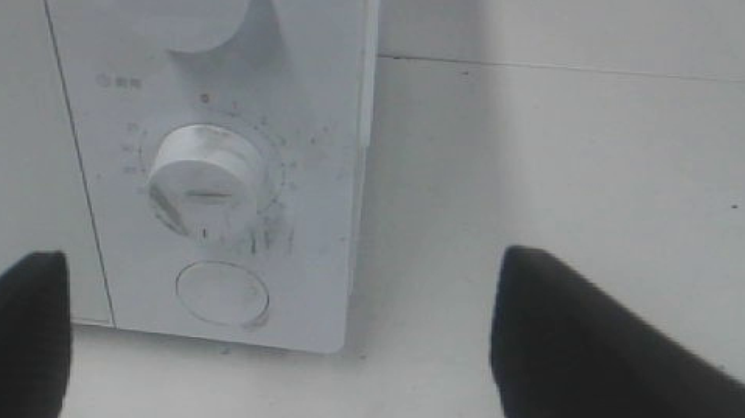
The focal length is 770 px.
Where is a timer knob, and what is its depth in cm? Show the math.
Pixel: (207, 187)
Opposite edges: (152, 164), (263, 201)
Span in the image = √((263 - 152)² + (201 - 164)²) = 117 px
Actual span ≈ 3.6 cm
Depth = focal length × actual span / span in the image = 770 × 3.6 / 117 = 23.7 cm
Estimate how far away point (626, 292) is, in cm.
35.4
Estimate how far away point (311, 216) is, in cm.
26.3
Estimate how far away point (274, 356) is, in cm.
32.5
